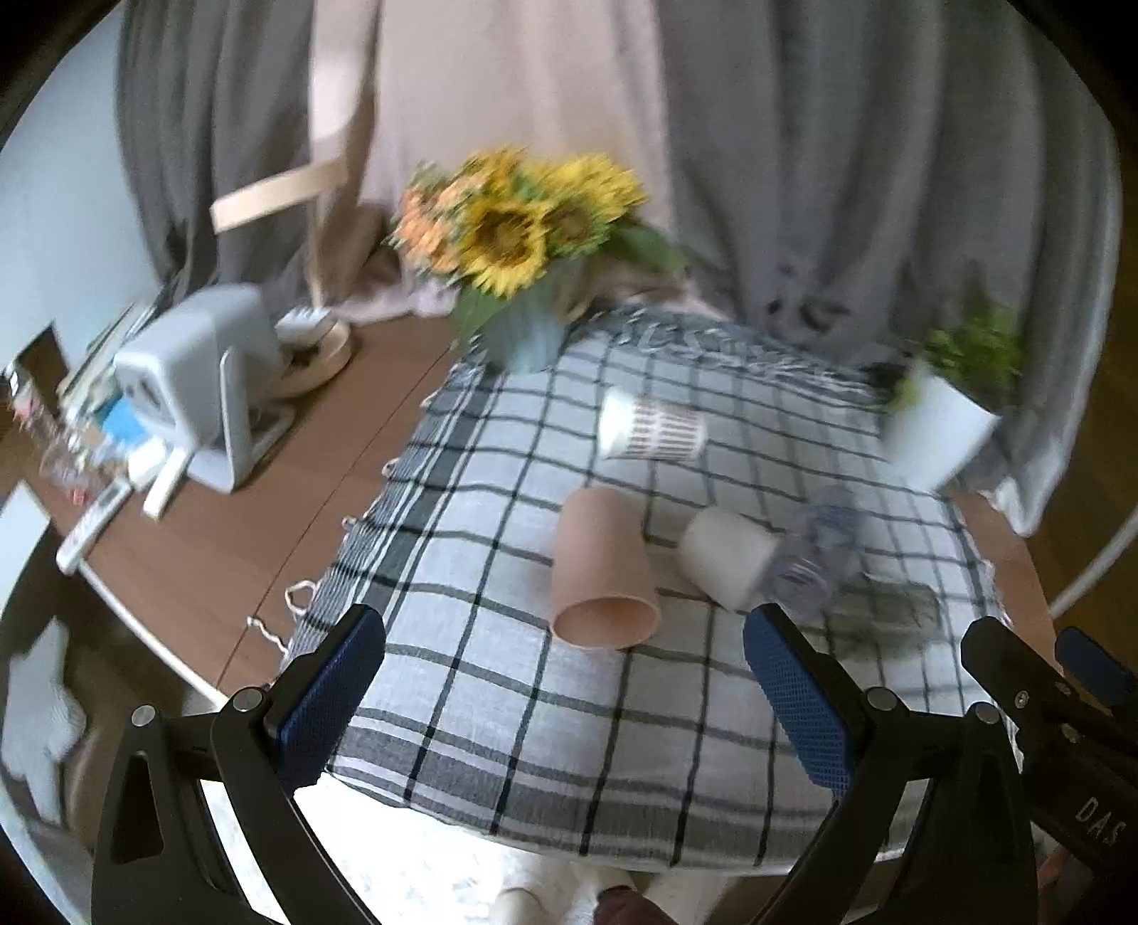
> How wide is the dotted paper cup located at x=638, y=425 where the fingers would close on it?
A gripper closing on the dotted paper cup located at x=638, y=425 needs an opening of about 0.056 m.
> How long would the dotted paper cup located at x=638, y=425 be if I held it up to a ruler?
The length of the dotted paper cup located at x=638, y=425 is about 0.106 m.
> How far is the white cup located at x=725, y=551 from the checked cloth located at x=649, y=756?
Straight-line distance, the white cup located at x=725, y=551 to the checked cloth located at x=649, y=756: 0.153 m.
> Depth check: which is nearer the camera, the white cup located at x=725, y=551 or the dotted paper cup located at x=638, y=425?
Comparing how far the white cup located at x=725, y=551 and the dotted paper cup located at x=638, y=425 are from the camera, the nearer is the white cup.
